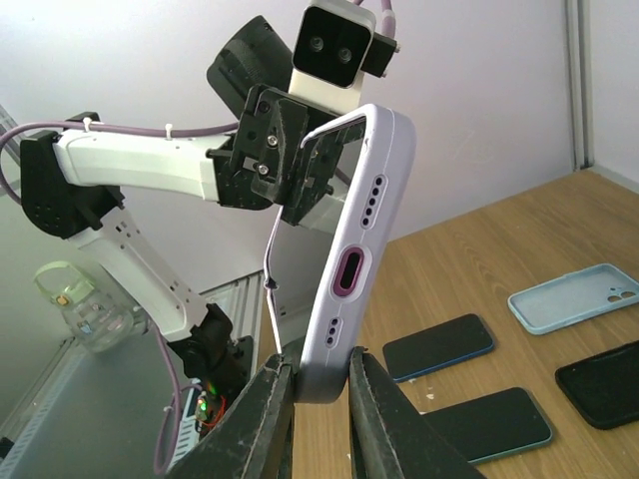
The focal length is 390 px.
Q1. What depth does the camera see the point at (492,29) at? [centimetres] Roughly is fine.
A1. approx. 69 centimetres

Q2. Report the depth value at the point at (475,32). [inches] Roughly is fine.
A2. approx. 27 inches

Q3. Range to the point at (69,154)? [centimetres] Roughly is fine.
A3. approx. 40 centimetres

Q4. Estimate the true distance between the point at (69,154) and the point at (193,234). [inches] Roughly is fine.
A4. approx. 18 inches

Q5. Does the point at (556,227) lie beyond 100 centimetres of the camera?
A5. no

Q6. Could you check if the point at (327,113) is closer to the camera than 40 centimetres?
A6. yes

